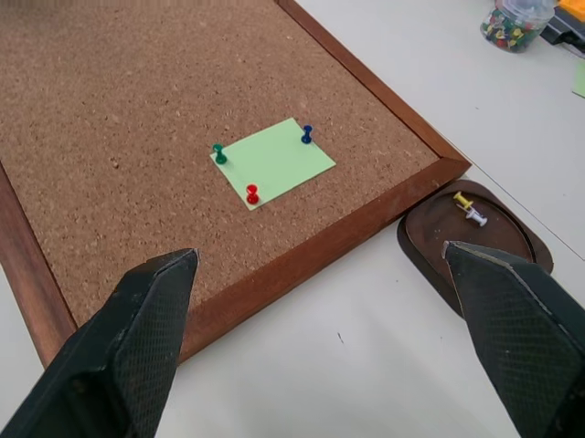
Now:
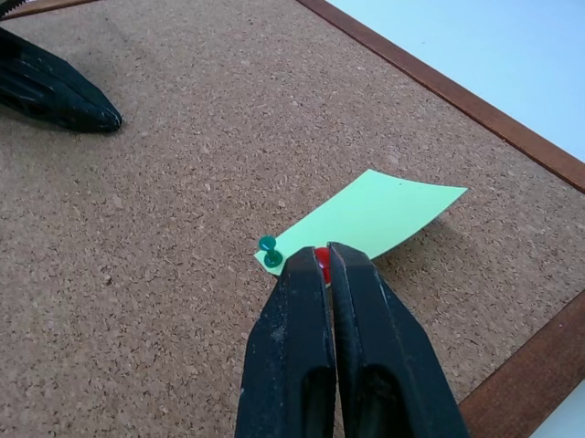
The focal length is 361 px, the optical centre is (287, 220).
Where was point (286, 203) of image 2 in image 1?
[230, 127]
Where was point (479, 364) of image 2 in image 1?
[333, 218]
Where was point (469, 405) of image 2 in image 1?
[324, 234]
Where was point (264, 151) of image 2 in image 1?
[217, 92]
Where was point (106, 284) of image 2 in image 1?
[115, 168]
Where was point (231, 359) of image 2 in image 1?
[196, 209]
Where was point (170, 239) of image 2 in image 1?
[154, 144]
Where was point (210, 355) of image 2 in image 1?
[183, 207]
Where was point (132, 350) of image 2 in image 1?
[136, 203]
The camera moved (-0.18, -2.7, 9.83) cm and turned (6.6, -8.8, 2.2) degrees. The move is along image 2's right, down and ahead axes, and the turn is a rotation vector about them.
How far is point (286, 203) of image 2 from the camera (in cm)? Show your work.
Match in image 1: (230, 127)
Lens distortion: small
With the camera's turn undone = (230, 127) rotated by (-6.6, 8.8, -2.2) degrees = (284, 172)
Disparity in y = 172 - 203 = -31 px
Pixels from centre = 172 - 220 = -48 px
Depth = (focal length * move down - pixels from centre * move ahead) / disparity = (361 * (-2.7) - (-48) * 9.83) / (-31) = (-974.7 - (-471.84)) / (-31) = -502.86 / (-31) = 16.2 cm
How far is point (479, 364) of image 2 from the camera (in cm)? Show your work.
Match in image 1: (333, 218)
Lens distortion: small
With the camera's turn undone = (333, 218) rotated by (-6.6, 8.8, -2.2) degrees = (392, 257)
Disparity in y = 257 - 364 = -107 px
Pixels from centre = 257 - 220 = 37 px
Depth = (focal length * move down - pixels from centre * move ahead) / disparity = (361 * (-2.7) - 37 * 9.83) / (-107) = (-974.7 - 363.71) / (-107) = -1338.41 / (-107) = 12.5 cm
